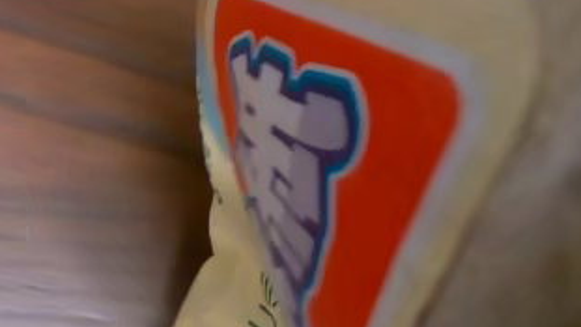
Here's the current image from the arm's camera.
point 94,47 distance to camera (inches): 5
3D dist point 124,262 to point 316,38 (inches): 3
camera depth of point 107,120 (inches): 5
camera range to point 124,262 (inches): 5
point 141,68 depth estimate (inches): 5
